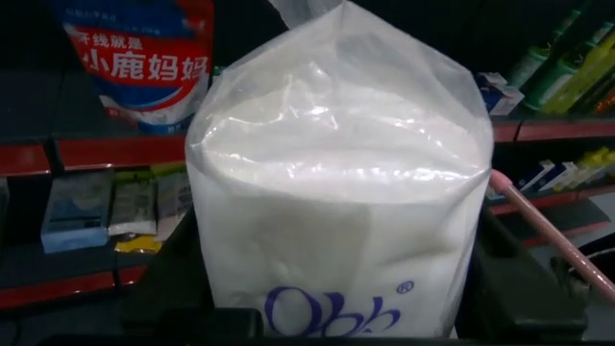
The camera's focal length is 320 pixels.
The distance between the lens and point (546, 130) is 69.4 cm.
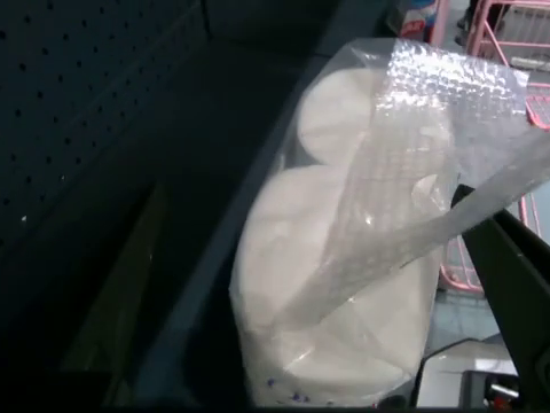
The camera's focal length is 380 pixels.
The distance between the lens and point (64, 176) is 35.5 cm.
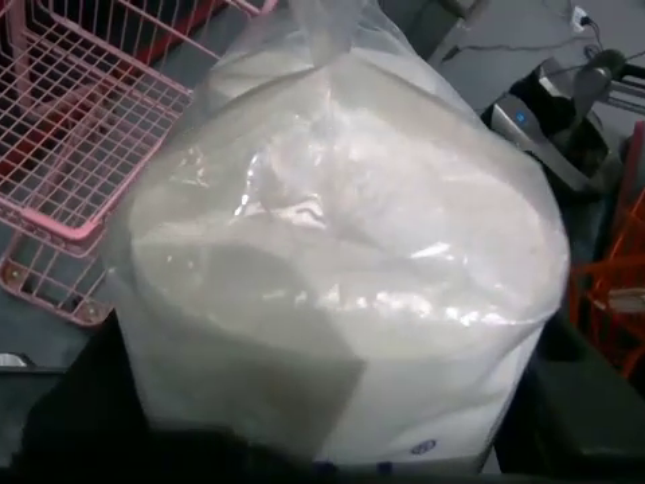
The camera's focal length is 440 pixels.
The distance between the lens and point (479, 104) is 185.6 cm.
